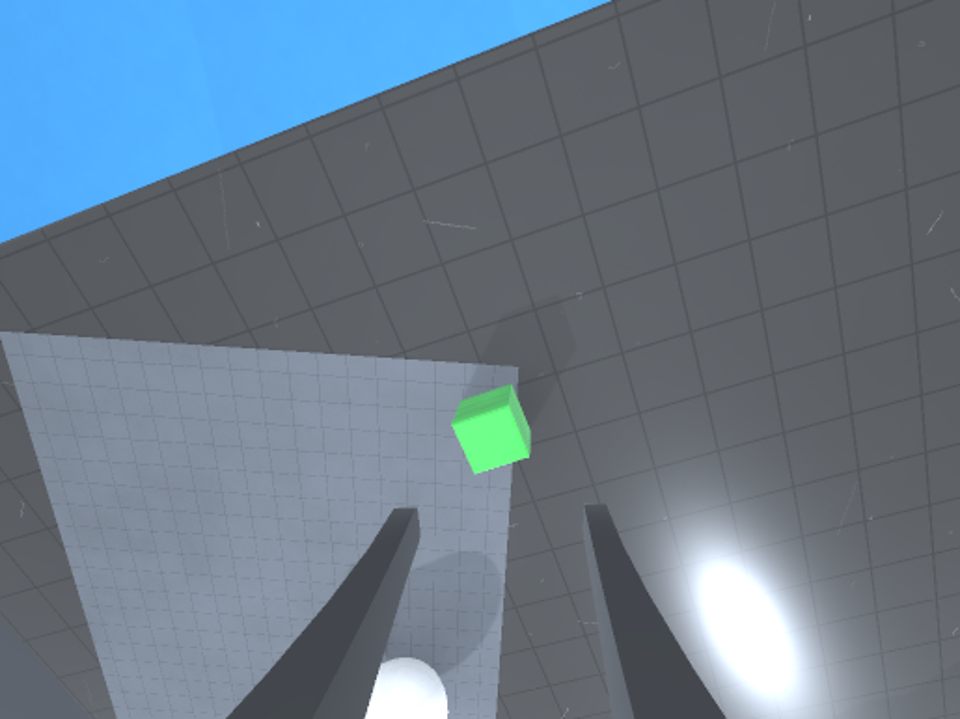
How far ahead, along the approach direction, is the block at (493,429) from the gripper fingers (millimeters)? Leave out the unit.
88

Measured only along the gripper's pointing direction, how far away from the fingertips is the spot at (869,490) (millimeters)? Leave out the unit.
114

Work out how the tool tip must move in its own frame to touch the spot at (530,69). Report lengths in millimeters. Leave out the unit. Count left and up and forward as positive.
(-7, +126, +113)

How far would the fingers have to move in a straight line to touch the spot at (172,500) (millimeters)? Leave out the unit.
239

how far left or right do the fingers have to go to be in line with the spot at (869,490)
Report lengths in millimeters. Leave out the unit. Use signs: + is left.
-189

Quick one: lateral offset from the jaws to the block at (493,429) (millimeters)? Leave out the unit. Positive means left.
+10

